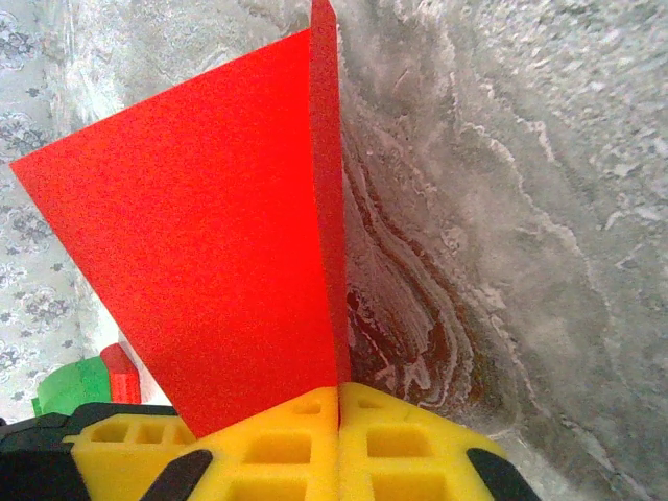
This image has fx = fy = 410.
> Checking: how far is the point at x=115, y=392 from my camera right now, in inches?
Approximately 13.4 inches.
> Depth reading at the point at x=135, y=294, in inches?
Approximately 4.2 inches.
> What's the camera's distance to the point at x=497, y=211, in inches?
Approximately 3.4 inches.
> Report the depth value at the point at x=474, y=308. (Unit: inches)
Approximately 3.7 inches.
